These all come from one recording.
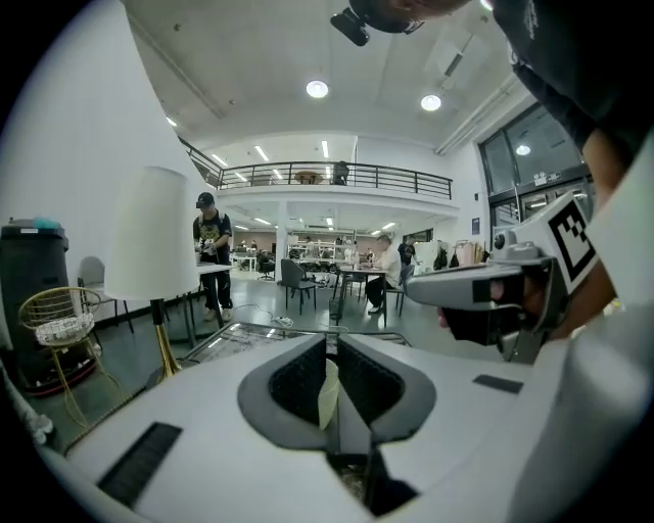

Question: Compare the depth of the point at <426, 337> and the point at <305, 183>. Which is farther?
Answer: The point at <305, 183>

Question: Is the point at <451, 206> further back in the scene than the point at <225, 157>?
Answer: Nope

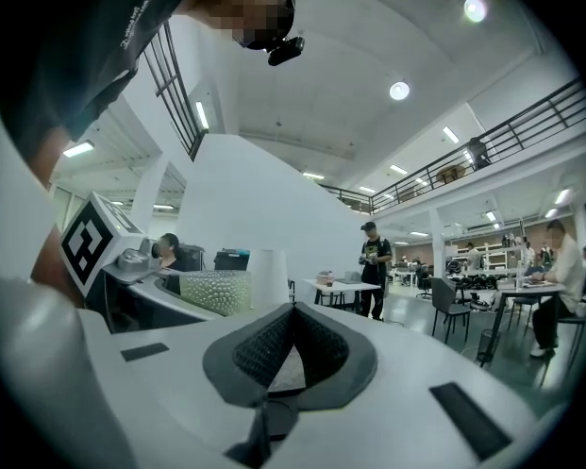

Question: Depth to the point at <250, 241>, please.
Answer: Roughly 2.43m

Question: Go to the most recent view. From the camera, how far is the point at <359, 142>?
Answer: Roughly 4.99m

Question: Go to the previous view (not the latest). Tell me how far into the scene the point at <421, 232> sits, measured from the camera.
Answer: Roughly 6.35m

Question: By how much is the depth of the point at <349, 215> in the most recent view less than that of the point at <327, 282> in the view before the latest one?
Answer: 0.92m

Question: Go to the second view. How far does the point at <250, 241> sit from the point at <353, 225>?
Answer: Roughly 2.22m

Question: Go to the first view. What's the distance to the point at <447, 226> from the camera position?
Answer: Roughly 4.32m

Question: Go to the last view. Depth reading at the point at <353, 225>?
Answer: Roughly 3.08m

